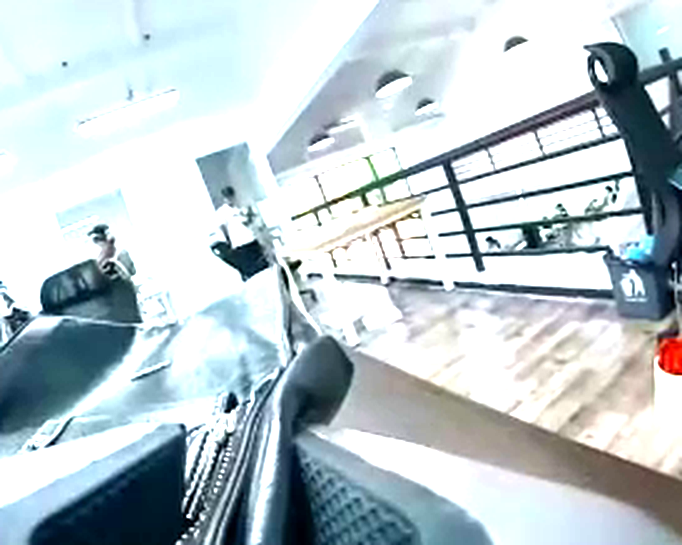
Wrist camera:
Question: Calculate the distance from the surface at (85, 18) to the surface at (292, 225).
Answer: 13.1 feet.

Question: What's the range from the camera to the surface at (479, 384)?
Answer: 5.8 feet.

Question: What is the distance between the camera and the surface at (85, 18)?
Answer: 9.2 feet.

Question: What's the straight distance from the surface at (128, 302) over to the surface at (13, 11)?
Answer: 10.9 feet.

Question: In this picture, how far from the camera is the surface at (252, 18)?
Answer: 12.9 feet.

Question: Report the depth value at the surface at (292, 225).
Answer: 18.8 feet.

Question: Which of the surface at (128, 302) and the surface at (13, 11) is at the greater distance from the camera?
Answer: The surface at (13, 11).

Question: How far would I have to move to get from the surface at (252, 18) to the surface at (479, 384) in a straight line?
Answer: 14.9 feet.

